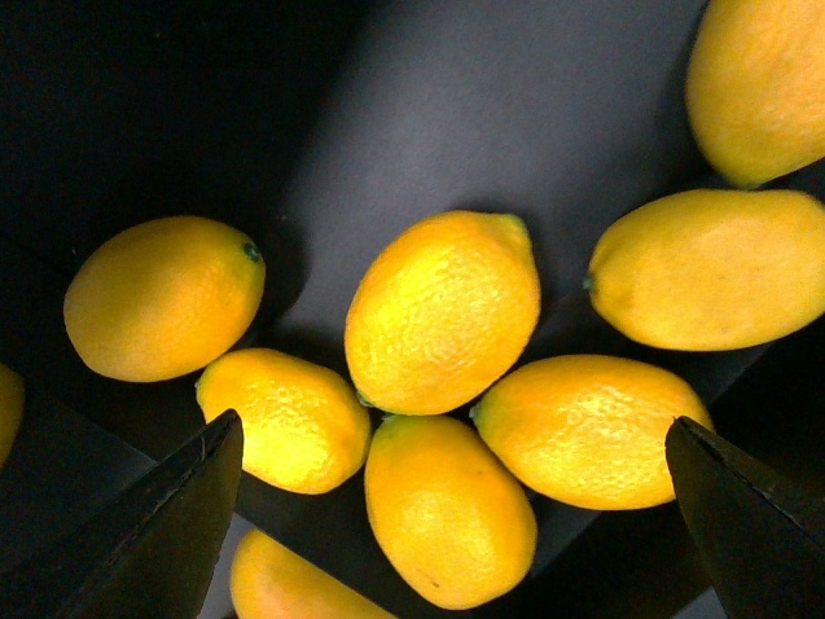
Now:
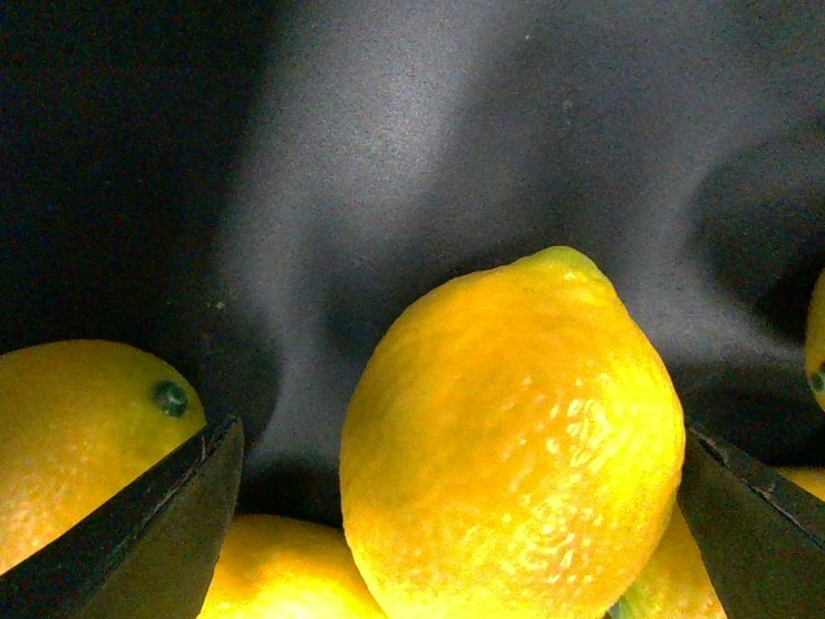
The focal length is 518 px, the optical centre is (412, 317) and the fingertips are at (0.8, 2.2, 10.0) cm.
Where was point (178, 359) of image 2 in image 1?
[254, 239]
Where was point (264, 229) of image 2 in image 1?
[319, 178]
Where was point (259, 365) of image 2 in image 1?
[300, 257]
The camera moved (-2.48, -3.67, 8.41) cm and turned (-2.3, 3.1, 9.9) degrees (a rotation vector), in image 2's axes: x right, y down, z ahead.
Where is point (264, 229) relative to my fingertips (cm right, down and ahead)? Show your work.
Match in image 1: (319, 178)
Lens distortion: small
With the camera's turn undone = (319, 178) rotated by (2.3, -3.1, -9.9) degrees = (264, 175)
Shift in y = 175 - 229 = -54 px
Pixels from centre = 175 - 317 = -142 px
Depth = (focal length × move down - pixels from centre × move ahead) / shift = (518 × (-3.67) - (-142) × 8.41) / (-54) = (-1901.06 - (-1194.22)) / (-54) = -706.84 / (-54) = 13.1 cm
Right of the camera = (x - centre x) × depth / focal length = (264 - 412) × 13.1 / 518 = -3.7 cm
Down from the camera = (y - centre y) × depth / focal length = (229 - 317) × 13.1 / 518 = -2.2 cm
Offset = (right, down, depth) - fingertips = (-3.7, -2.2, 13.1) - (0.8, 2.2, 10.0) = (-4.5, -4.4, 3.1) cm
Between the fingers? no
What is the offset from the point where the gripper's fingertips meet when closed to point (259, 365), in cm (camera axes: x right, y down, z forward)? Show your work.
Match in image 1: (300, 257)
Lens distortion: small
With the camera's turn undone = (300, 257) rotated by (2.3, -3.1, -9.9) degrees = (259, 258)
Shift in y = 258 - 365 = -107 px
Pixels from centre = 258 - 317 = -59 px
Depth = (focal length × move down - pixels from centre × move ahead) / shift = (518 × (-3.67) - (-59) × 8.41) / (-107) = (-1901.06 - (-496.19)) / (-107) = -1404.87 / (-107) = 13.1 cm
Right of the camera = (x - centre x) × depth / focal length = (259 - 412) × 13.1 / 518 = -3.9 cm
Down from the camera = (y - centre y) × depth / focal length = (365 - 317) × 13.1 / 518 = 1.2 cm
Offset = (right, down, depth) - fingertips = (-3.9, 1.2, 13.1) - (0.8, 2.2, 10.0) = (-4.7, -1.0, 3.1) cm
Between the fingers? no
